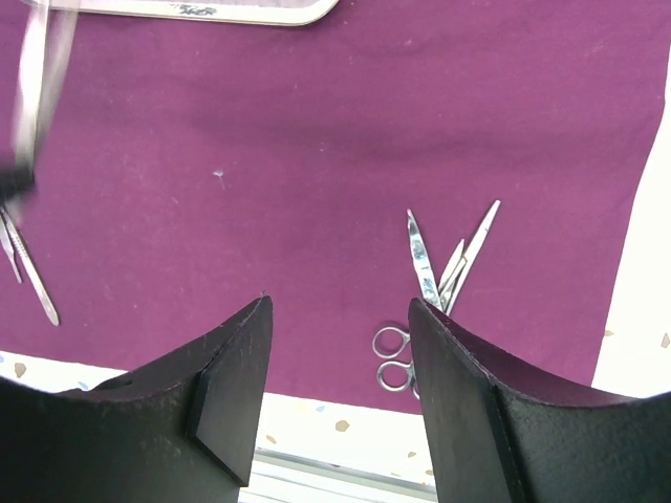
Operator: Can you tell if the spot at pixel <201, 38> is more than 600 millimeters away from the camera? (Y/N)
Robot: N
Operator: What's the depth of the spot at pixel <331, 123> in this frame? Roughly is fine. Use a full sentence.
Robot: From the lens, the spot at pixel <331, 123> is about 268 millimeters away.
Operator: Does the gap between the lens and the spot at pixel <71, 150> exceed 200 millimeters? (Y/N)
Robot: Y
